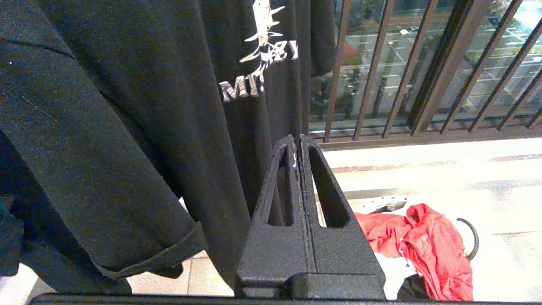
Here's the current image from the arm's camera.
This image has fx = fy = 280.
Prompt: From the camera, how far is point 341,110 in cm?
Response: 110.0 cm

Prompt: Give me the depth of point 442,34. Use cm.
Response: 90.0 cm

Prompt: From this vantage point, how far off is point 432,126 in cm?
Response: 119.1 cm

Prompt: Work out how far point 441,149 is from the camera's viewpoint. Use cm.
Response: 118.7 cm

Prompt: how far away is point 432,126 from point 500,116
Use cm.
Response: 28.0 cm

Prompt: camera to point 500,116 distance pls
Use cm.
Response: 117.2 cm

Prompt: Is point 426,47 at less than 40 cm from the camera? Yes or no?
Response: no

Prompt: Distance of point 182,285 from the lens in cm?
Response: 110.2 cm

